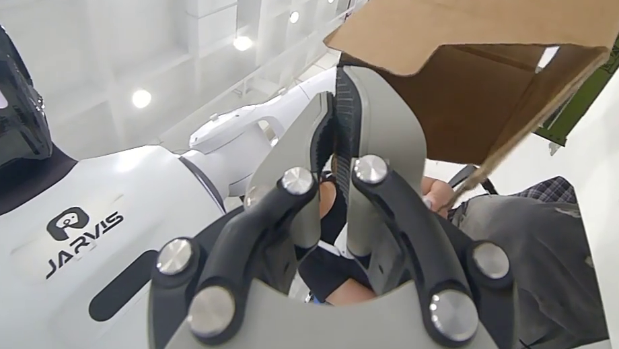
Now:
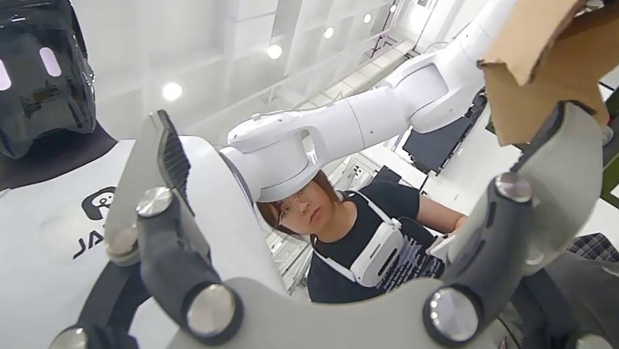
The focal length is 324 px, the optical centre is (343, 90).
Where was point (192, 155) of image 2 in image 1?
[153, 167]
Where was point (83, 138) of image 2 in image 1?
[42, 163]
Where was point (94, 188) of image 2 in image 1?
[57, 211]
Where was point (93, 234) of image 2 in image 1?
[62, 254]
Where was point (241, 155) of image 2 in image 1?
[204, 156]
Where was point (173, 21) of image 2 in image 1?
[130, 26]
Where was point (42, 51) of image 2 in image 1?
out of view
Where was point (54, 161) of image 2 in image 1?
[17, 190]
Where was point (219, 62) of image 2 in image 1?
[185, 62]
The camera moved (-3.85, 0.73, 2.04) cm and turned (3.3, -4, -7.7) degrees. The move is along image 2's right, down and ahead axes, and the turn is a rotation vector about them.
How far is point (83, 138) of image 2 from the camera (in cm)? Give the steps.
In image 1: (42, 163)
Lens distortion: too large to triangulate
Estimated depth ≈ 40.5 cm
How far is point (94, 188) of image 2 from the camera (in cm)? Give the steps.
In image 1: (57, 211)
Lens distortion: too large to triangulate
Estimated depth ≈ 29.0 cm
